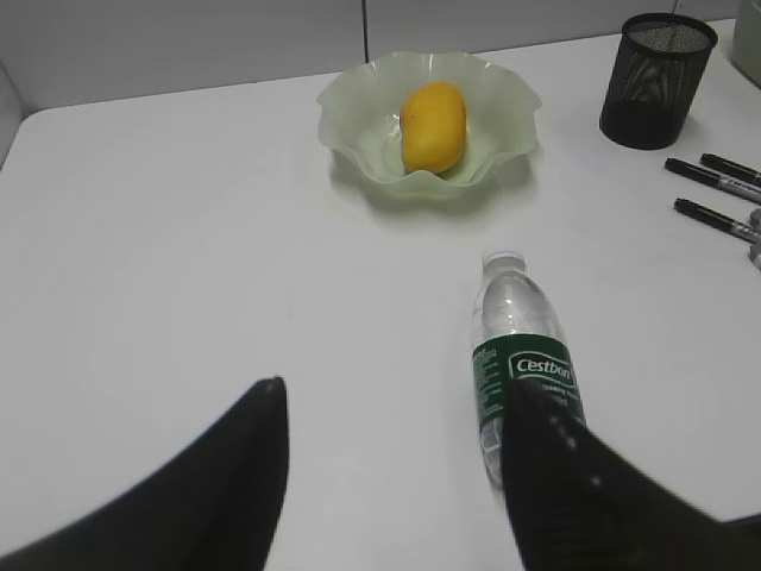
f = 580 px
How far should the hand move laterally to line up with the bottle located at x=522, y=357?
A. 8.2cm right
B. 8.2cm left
A.
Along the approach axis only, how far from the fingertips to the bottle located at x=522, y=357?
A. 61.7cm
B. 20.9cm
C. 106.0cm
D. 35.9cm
B.
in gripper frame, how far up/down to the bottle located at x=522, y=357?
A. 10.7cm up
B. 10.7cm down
B.
